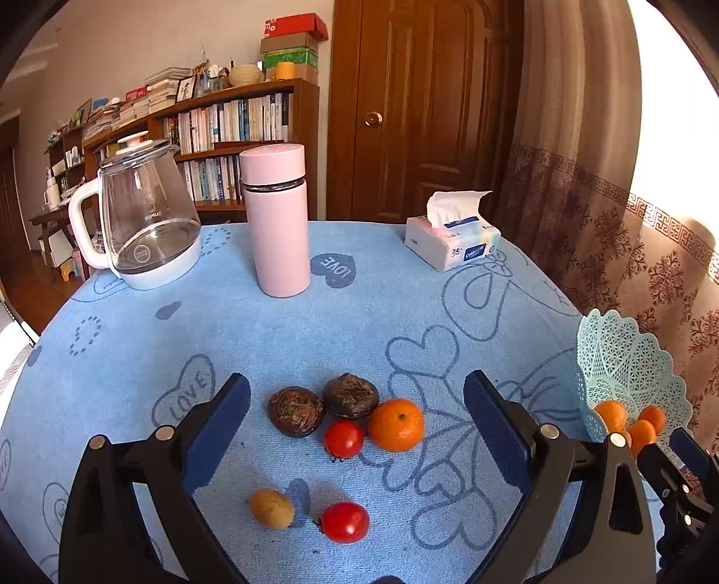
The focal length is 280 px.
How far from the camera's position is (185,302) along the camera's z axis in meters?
0.279

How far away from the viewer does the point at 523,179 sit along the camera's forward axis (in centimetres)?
77.2

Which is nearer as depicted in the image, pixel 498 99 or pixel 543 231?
pixel 543 231

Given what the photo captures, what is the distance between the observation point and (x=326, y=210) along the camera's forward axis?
1.287 meters

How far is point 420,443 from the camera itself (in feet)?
0.592

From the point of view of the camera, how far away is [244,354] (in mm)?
234

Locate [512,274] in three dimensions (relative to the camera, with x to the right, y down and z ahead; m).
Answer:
(0.234, -0.032, 0.365)

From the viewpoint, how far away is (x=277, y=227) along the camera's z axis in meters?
0.256

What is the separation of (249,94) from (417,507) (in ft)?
4.078

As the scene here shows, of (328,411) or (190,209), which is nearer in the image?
(328,411)

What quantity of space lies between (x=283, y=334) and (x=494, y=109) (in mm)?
1245

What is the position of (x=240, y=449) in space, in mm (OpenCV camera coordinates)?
(-84, 111, 166)

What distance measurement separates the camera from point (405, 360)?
241 millimetres

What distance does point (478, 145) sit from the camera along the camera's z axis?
3.268 ft

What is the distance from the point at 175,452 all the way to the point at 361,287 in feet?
0.911

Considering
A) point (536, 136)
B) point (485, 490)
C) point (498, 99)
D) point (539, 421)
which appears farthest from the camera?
point (498, 99)

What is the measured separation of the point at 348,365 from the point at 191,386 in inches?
5.55
